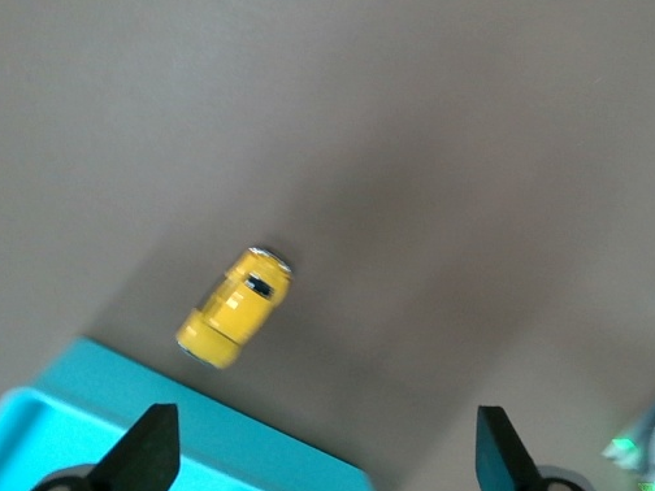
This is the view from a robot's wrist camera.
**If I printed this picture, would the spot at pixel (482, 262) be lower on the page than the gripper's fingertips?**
no

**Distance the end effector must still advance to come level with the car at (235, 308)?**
213 millimetres

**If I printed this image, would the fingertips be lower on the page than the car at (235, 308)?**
yes

